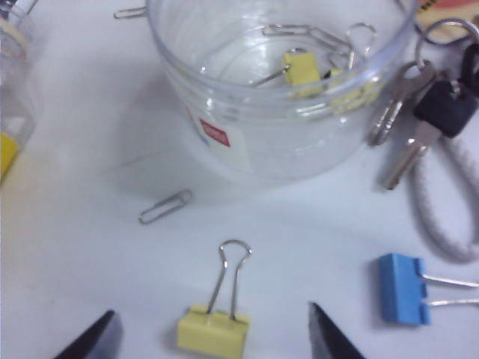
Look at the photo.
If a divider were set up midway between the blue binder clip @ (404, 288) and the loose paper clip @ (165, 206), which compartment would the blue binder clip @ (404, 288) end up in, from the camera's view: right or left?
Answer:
right
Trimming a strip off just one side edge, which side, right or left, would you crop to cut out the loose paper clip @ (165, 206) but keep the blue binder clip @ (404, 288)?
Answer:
left
